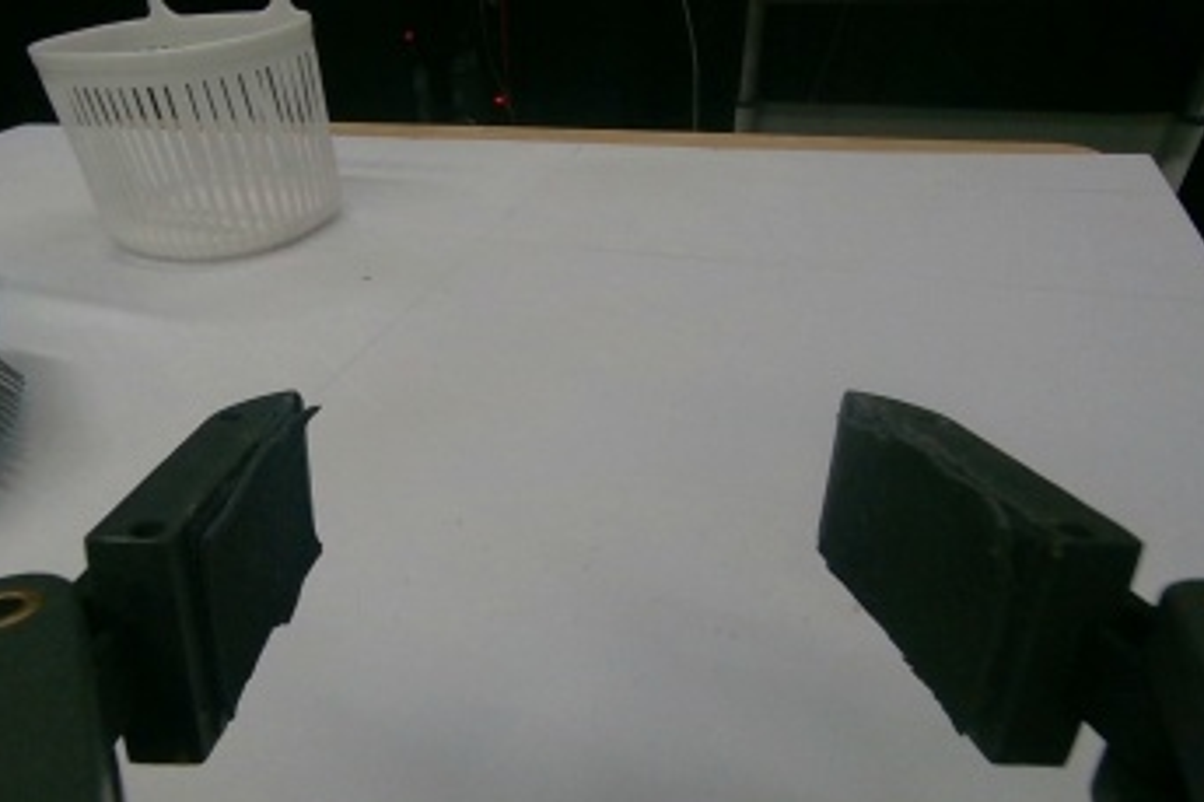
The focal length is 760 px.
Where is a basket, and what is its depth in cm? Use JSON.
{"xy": [183, 96], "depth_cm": 31.3}
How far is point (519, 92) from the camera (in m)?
1.917
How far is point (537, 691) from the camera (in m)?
0.158
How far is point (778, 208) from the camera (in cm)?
35.5
